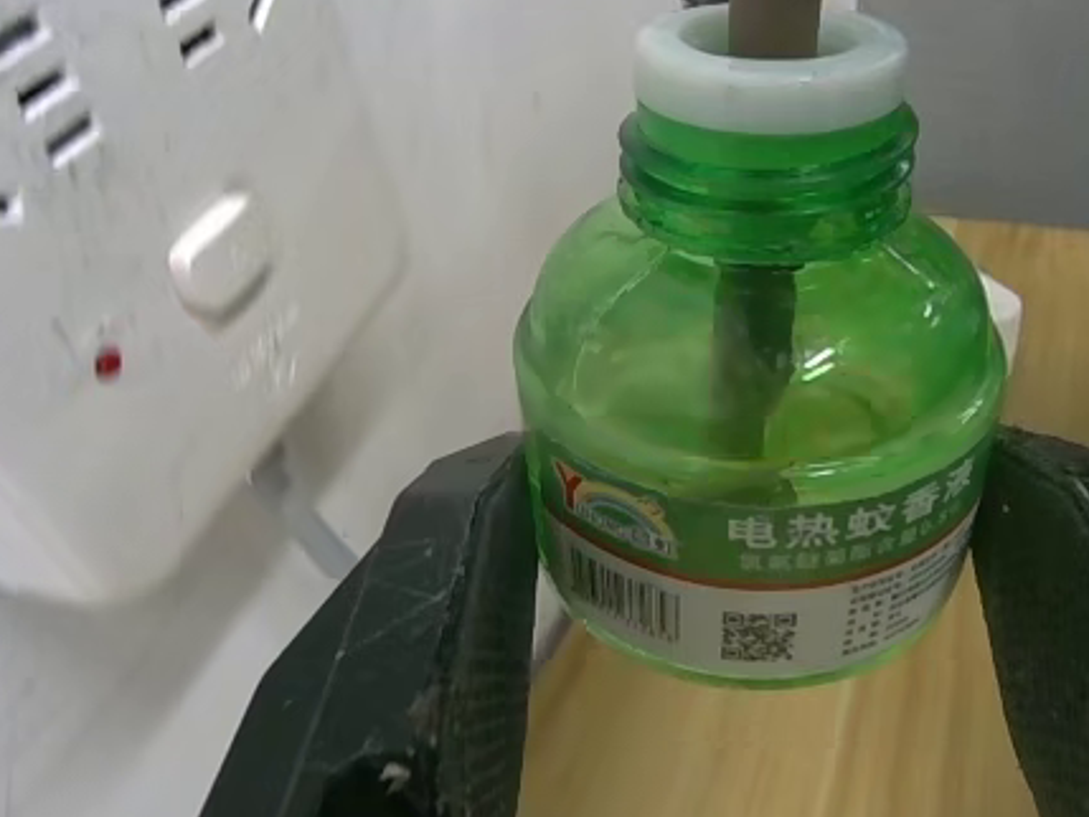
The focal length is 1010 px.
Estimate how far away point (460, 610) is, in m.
0.07
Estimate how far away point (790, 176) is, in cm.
7.4
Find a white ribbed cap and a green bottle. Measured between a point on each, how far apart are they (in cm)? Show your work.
White ribbed cap: pixel (686, 82), depth ~ 7.3 cm
Green bottle: pixel (760, 361), depth ~ 7.7 cm
Gap across the image ~ 2.1 cm
Depth gap = 7.7 - 7.3 = 0.4 cm
Total distance = sqrt(gap across the image**2 + depth gap**2) = sqrt(2.1**2 + 0.4**2) = 2.1 cm
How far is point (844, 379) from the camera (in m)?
0.08
